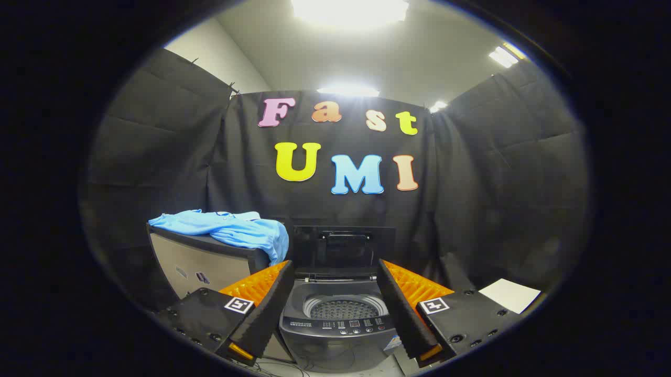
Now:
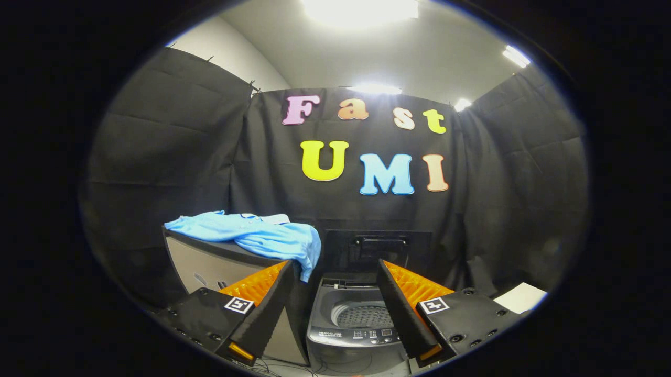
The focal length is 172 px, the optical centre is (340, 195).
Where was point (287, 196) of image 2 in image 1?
[261, 196]
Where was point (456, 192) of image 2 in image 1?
[427, 191]
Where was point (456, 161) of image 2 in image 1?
[427, 161]
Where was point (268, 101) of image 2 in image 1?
[246, 103]
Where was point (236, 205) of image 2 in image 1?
[213, 204]
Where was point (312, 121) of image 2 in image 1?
[287, 123]
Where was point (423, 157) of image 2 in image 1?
[394, 158]
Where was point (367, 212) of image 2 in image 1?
[338, 211]
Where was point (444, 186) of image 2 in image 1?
[414, 185]
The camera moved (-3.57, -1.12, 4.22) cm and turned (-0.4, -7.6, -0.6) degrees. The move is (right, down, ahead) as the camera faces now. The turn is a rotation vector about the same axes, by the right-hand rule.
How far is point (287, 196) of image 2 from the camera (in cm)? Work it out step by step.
In image 1: (261, 196)
Lens distortion: small
With the camera's turn undone = (261, 196) rotated by (0.4, 7.6, 0.6) degrees = (287, 194)
Parallax in y = 194 - 196 = -2 px, too small to triangulate
Estimated depth ≈ 106.3 cm
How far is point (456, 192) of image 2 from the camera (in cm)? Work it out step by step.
In image 1: (427, 191)
Lens distortion: too large to triangulate
Estimated depth ≈ 101.7 cm
